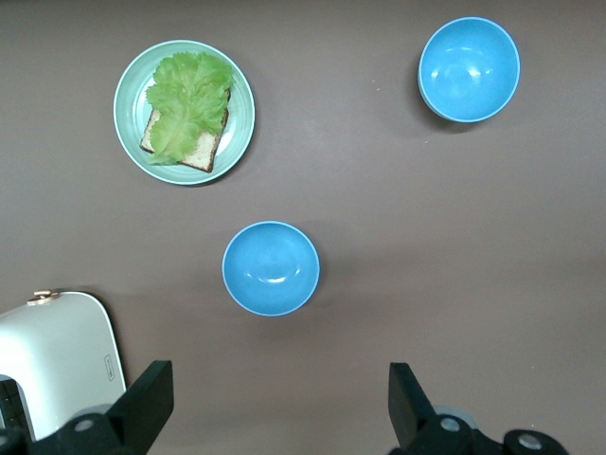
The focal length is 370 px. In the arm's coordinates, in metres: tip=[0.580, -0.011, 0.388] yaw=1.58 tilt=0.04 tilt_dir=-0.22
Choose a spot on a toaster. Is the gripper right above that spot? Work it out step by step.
Toaster: pixel (62, 373)
Spot straight below the gripper: (301, 241)
Error right in the picture ≈ -0.291 m
Error up in the picture ≈ -0.141 m
Picture right, in the arm's axes = (cos(yaw), sin(yaw)) = (cos(1.58), sin(1.58)) = (-0.009, 1.000)
Picture up, in the arm's axes = (-sin(yaw), cos(yaw)) = (-1.000, -0.009)
Move = error right * picture right + error up * picture up = -0.291 * (-0.009, 1.000) + (-0.141) * (-1.000, -0.009) = (0.144, -0.290) m
New position = tip + move = (0.580, -0.011) + (0.144, -0.290) = (0.724, -0.301) m
Length of the move = sqrt(0.144^2 + (-0.290)^2) = 0.324 m
Lined up (within 0.02 m)? 0.324 >= 0.02, so no
